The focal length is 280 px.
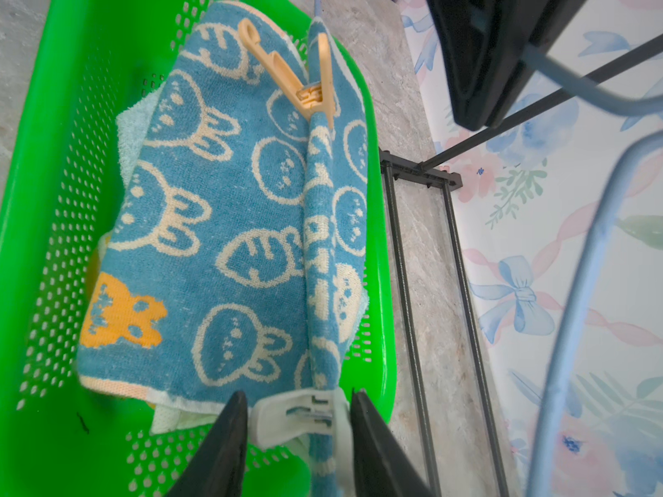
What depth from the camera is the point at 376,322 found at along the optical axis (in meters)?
0.26

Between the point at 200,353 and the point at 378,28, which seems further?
the point at 378,28

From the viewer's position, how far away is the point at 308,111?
0.534 ft

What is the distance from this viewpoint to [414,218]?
0.51 metres

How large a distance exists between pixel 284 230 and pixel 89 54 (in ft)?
0.51

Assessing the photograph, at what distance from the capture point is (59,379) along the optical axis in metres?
0.15

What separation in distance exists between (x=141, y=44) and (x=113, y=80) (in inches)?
2.12

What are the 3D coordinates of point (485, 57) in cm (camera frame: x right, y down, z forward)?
(5.5, -6.4, 10.7)

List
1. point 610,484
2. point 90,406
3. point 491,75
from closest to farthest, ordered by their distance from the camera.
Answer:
1. point 491,75
2. point 90,406
3. point 610,484

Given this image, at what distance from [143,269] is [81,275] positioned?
6.4cm

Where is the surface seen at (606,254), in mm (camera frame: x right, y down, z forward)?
(437, 8, 494)

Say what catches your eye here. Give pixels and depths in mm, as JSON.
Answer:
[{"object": "blue bunny towel", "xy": [226, 223], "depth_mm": 167}, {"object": "tan clothespin", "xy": [302, 92], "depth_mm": 160}, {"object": "white clothespin", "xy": [291, 419], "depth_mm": 101}, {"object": "pale teal towel", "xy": [129, 129], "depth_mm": 179}]

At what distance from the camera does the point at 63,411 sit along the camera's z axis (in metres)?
0.15

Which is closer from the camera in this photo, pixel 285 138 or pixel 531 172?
pixel 285 138

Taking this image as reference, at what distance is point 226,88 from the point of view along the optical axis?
182 mm

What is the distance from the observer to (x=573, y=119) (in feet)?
1.66

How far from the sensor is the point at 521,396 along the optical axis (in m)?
0.59

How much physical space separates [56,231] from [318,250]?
0.14 meters
